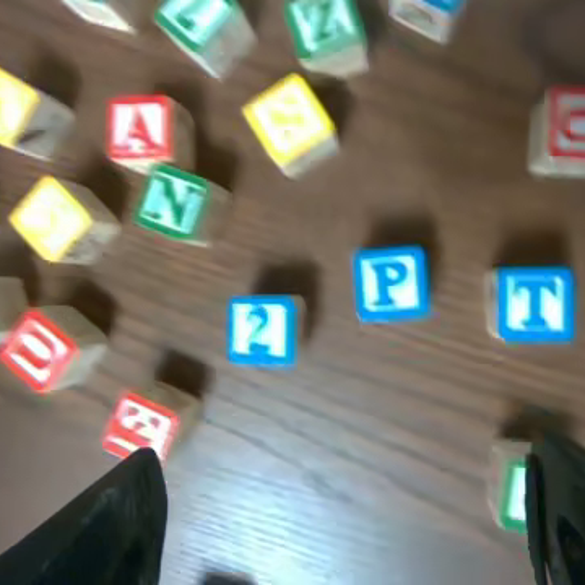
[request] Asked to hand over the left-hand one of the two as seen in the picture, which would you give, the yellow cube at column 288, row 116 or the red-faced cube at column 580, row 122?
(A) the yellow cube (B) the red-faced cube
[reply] (A)
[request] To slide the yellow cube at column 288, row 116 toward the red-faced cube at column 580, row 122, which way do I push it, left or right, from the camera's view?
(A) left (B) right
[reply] (B)
